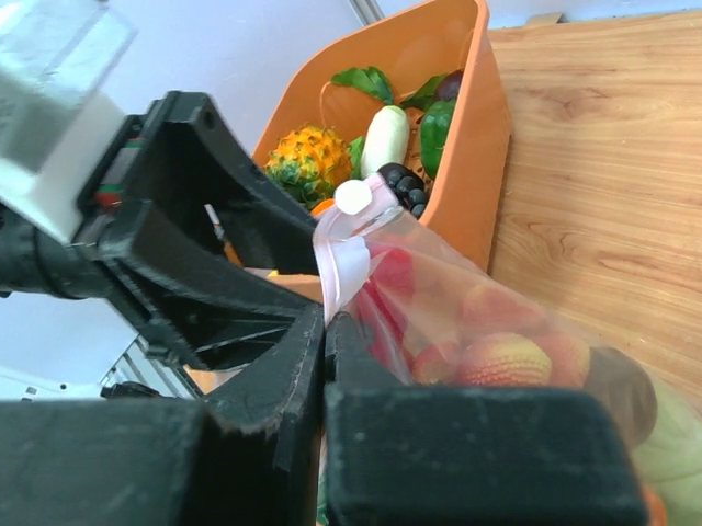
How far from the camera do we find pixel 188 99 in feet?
0.61

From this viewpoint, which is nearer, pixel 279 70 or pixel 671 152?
pixel 671 152

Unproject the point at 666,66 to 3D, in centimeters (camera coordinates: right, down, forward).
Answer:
(35.3, -22.1, 52.4)

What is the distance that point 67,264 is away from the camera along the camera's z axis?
0.19 m

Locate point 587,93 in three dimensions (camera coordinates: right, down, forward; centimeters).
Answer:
(28.5, -20.4, 56.4)

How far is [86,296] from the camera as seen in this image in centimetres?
20.1

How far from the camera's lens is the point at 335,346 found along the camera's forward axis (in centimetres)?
10.7

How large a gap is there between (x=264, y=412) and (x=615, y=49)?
0.68m

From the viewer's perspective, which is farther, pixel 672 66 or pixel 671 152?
pixel 672 66

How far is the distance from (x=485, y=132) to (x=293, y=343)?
0.43 metres

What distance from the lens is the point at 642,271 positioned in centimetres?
41.4

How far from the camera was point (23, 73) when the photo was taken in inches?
4.71

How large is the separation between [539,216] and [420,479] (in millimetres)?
517

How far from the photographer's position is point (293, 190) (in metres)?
0.52

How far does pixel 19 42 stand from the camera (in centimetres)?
11.6

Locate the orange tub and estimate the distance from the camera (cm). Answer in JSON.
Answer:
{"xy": [414, 49], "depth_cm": 59.6}

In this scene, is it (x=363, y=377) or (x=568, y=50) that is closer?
(x=363, y=377)

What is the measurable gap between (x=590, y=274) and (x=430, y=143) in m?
0.22

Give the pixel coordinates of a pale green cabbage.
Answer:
(680, 449)
